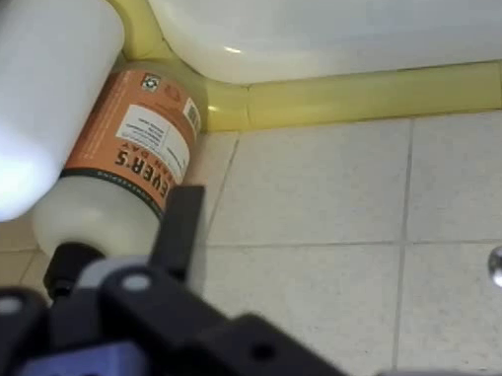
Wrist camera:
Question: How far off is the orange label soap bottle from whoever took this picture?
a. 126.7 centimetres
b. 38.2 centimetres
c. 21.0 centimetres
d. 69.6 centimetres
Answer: b

